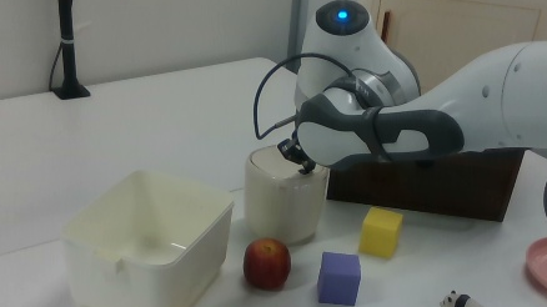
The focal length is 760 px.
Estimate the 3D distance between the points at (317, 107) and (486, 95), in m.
0.230
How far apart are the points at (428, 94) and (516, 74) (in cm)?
10.8
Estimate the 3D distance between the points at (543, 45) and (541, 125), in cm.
8.5
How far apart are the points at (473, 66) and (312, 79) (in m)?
0.276
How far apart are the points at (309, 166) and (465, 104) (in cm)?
49.1
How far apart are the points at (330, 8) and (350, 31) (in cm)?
4.8
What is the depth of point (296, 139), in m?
1.191
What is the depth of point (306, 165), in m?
1.278
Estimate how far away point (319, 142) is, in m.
0.957
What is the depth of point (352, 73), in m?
0.995
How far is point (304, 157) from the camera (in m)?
1.248
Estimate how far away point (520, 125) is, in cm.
77.1
